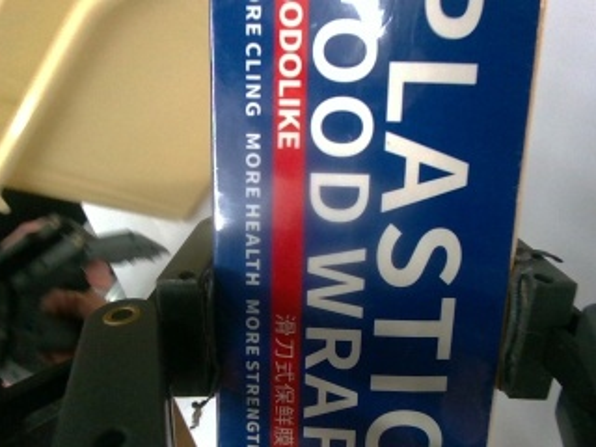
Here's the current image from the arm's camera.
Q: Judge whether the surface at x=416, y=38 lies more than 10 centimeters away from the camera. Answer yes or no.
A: No.
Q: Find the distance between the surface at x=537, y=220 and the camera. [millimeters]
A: Roughly 205 millimeters.
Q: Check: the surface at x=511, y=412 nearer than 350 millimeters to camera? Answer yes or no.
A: Yes.
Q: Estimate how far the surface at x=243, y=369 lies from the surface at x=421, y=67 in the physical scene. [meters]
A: That's roughly 0.065 meters.
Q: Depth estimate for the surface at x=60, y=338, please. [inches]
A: Depth: 10.1 inches.
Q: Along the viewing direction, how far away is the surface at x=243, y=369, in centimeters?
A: Depth: 8.0 centimeters.
